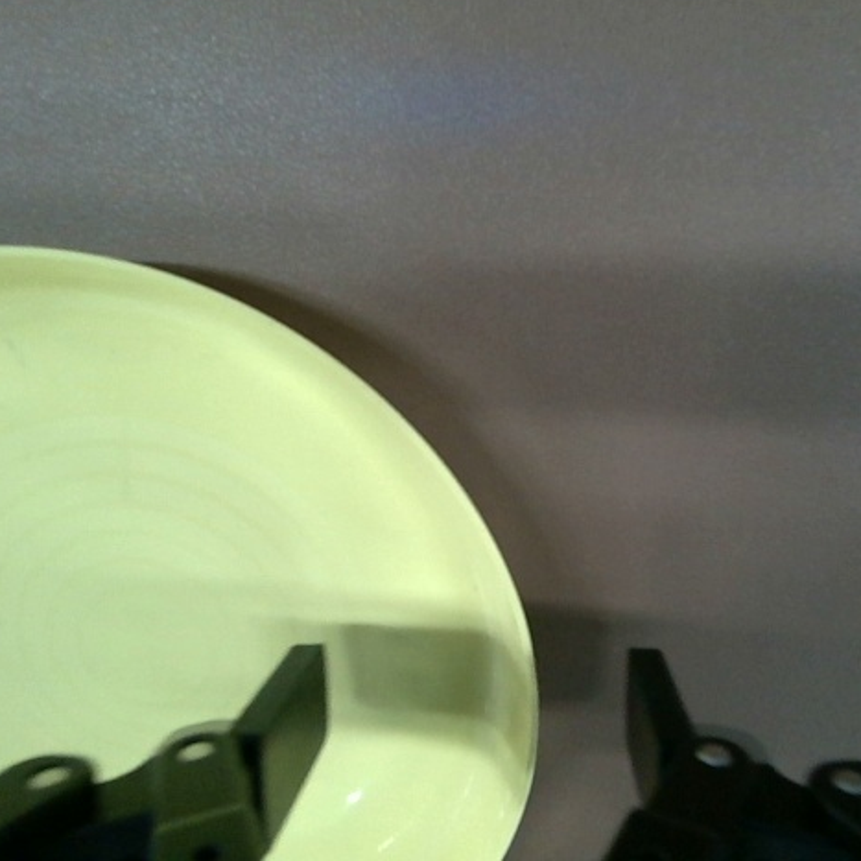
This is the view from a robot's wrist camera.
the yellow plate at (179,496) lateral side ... Left.
